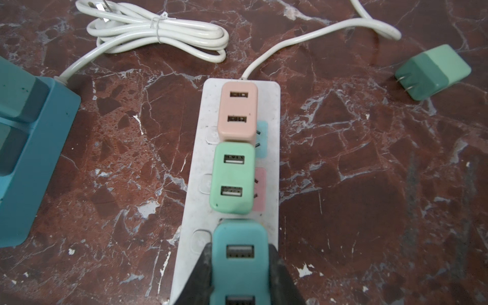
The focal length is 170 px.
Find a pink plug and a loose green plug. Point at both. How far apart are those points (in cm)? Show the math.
Pink plug: at (239, 110), depth ≈ 11.4 cm
Loose green plug: at (434, 71), depth ≈ 17.5 cm
Difference across the image ≈ 20.6 cm
Depth difference = 17.5 − 11.4 = 6.1 cm
Distance = √(difference across the image² + depth difference²) = √(20.6² + 6.1²) = 21.5 cm
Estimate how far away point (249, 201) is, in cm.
9.8
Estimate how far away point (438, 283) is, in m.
0.148
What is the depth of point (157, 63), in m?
0.224
